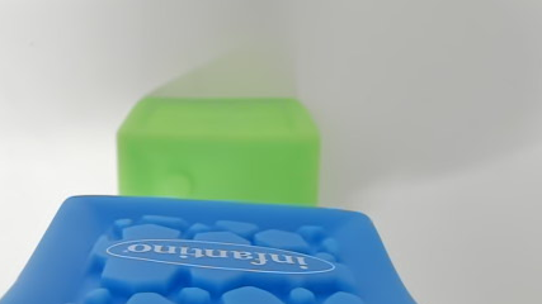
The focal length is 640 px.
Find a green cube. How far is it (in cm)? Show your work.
Location: (246, 148)
Opposite edges: (118, 142), (318, 152)
Size in pixels = √((318 − 118)² + (152 − 142)²) = 200 px
True size ≈ 5.3 cm
Depth = focal length × true size / size in pixels = 640 × 5.3 / 200 = 17.0 cm
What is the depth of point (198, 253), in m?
0.091
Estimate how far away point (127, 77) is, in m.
0.216
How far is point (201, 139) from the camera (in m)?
0.169
